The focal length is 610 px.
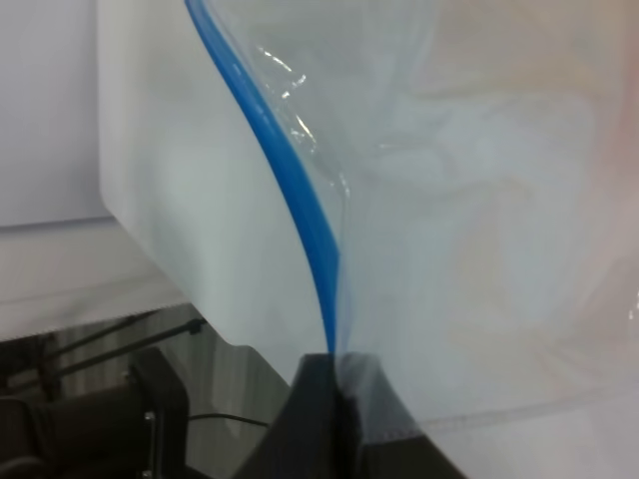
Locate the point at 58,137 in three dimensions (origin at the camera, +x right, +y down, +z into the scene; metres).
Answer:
(-0.378, -0.148, 0.881)

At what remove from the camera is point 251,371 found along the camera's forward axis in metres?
1.932

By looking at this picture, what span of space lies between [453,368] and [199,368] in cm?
210.1

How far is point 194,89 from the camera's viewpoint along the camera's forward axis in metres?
0.541

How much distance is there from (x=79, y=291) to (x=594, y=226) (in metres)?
1.493

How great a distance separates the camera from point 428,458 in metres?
0.081

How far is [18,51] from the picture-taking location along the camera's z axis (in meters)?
0.780

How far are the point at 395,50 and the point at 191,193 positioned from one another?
0.302 meters

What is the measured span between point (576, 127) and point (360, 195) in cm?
13.8

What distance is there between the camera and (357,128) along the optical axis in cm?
36.6

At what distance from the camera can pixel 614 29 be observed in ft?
0.776

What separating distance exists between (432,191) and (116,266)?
1352mm

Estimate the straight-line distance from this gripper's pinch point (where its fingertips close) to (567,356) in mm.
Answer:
186

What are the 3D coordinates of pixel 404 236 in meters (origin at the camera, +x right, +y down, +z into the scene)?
(0.047, -0.002, 0.343)

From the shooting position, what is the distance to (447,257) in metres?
0.321

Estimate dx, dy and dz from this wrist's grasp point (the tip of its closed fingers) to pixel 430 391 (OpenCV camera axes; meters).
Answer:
(0.059, 0.055, 0.223)

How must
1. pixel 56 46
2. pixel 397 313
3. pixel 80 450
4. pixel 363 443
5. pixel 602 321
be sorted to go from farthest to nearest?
pixel 56 46, pixel 80 450, pixel 397 313, pixel 602 321, pixel 363 443

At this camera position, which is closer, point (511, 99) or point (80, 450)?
point (511, 99)

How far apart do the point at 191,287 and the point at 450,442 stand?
351mm

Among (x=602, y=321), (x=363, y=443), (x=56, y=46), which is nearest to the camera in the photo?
(x=363, y=443)

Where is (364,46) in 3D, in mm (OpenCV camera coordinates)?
(25, -114, 359)

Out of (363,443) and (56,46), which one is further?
(56,46)

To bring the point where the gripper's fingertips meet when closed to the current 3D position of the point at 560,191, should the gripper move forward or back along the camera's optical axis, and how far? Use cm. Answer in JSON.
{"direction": "forward", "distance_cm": 14.7}

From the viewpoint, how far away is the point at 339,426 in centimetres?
10.2

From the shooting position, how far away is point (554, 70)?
263 mm

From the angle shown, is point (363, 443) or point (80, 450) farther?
point (80, 450)

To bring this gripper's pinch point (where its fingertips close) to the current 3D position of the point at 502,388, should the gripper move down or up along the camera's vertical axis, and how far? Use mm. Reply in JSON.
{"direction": "down", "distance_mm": 43}
